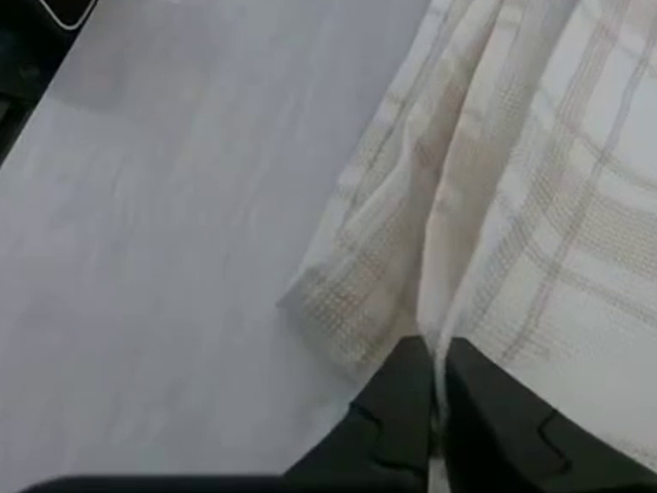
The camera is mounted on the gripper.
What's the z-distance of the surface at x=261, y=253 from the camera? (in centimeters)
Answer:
15.4cm.
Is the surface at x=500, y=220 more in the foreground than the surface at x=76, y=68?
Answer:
Yes.
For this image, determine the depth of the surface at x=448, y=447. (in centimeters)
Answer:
9.3cm.
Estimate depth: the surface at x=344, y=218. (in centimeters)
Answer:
15.4cm.
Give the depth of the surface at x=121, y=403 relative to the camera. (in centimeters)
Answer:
14.2cm.
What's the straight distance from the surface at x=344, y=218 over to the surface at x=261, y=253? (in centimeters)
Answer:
2.4cm.
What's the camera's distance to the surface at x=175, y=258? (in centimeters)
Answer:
15.6cm.
